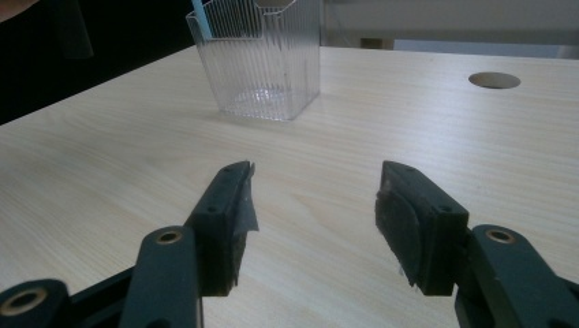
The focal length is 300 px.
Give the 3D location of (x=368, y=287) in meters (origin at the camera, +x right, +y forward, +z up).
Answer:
(0.042, 0.158, -0.066)

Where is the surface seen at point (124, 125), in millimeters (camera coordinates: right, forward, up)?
(-198, 356, 47)

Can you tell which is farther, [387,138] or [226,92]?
[226,92]

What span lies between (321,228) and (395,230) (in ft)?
0.357

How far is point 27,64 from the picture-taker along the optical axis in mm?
635

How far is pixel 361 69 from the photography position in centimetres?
40.4

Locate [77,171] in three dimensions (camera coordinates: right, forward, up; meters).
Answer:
(-0.206, 0.287, -0.008)

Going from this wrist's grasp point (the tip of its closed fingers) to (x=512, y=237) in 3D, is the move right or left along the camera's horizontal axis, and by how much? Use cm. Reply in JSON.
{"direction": "right", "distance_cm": 4.1}

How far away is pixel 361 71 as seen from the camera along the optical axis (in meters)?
0.396

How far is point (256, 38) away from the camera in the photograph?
0.266 meters

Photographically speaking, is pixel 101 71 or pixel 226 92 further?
pixel 101 71

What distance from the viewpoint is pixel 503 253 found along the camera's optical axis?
61mm

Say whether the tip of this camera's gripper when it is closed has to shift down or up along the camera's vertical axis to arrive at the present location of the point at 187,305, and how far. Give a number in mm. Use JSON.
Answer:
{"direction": "down", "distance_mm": 17}

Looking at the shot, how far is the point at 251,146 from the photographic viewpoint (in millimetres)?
283

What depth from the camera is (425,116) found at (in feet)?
0.943

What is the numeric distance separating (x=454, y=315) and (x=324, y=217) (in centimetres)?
8.9

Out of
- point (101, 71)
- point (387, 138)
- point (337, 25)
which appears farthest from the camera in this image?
point (337, 25)

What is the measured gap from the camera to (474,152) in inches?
9.26

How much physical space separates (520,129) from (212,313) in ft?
0.919

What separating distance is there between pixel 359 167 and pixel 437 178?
57mm

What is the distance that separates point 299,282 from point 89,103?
423 mm

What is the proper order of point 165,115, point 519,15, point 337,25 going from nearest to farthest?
1. point 165,115
2. point 519,15
3. point 337,25

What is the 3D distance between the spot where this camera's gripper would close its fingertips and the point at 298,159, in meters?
0.146

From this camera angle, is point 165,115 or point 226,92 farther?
point 165,115

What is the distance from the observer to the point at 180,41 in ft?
2.956

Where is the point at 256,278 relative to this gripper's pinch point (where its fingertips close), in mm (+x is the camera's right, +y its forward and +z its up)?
(-28, 59, -60)

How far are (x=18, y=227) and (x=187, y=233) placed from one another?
0.254 meters
